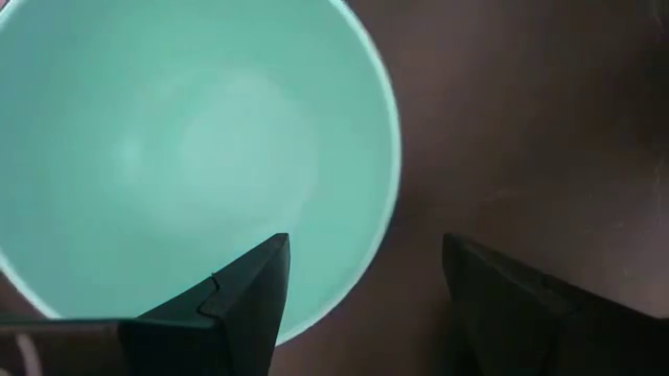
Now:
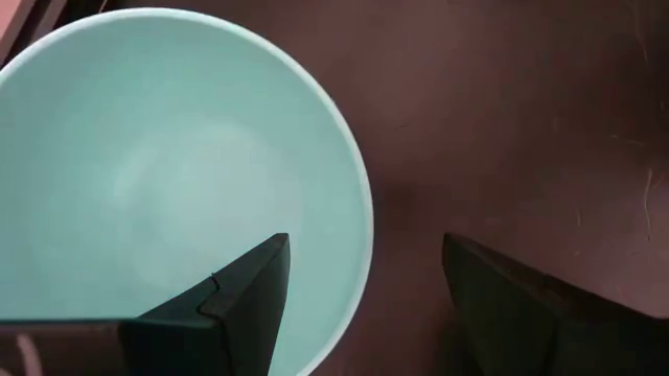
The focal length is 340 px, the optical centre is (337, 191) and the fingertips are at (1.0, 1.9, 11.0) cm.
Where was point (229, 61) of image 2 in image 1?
[254, 1]
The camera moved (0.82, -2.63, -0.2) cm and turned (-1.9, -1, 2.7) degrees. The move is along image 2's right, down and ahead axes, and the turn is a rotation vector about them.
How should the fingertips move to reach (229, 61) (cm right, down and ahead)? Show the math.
Same point in image 1: (254, 1)
Lens distortion: small
Corrected for the turn = (254, 1) rotated by (1.9, 1, -2.7) degrees = (249, -9)
Disparity in y = -9 - 61 = -70 px
Pixels from centre = -9 - 191 = -200 px
Depth = (focal length * move down - pixels from centre * move ahead) / disparity = (340 * (-2.63) - (-200) * (-0.2)) / (-70) = (-894.2 - 40) / (-70) = -934.2 / (-70) = 13.3 cm
Right of the camera = (x - centre x) * depth / focal length = (229 - 337) * 13.3 / 340 = -4.2 cm
Down from the camera = (y - centre y) * depth / focal length = (61 - 191) * 13.3 / 340 = -5.1 cm
From the fingertips = (right, down, depth) - fingertips = (-4.2, -5.1, 13.3) - (1.0, 1.9, 11.0) = (-5.2, -7.0, 2.3) cm
Would the fingertips close on that exact spot? no
